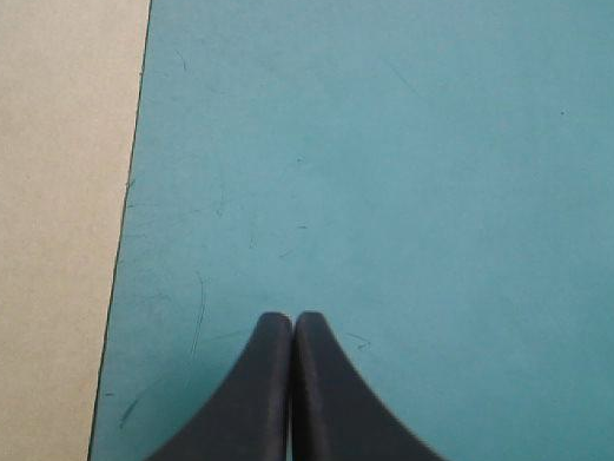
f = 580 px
Depth comparison between pixel (568,0) and pixel (57,442): which is farther?
(A) pixel (57,442)
(B) pixel (568,0)
Answer: B
Depth comparison between pixel (410,72) and pixel (114,338): which is farther?
(A) pixel (410,72)
(B) pixel (114,338)
Answer: A
Tell me the distance between the camera and pixel (434,79).
(A) 324 millimeters
(B) 35 millimeters
(C) 154 millimeters
(D) 74 millimeters
Answer: A
Tell me the distance between the camera and pixel (475,321).
(A) 1011 millimeters
(B) 295 millimeters
(C) 159 millimeters
(D) 546 millimeters
Answer: B
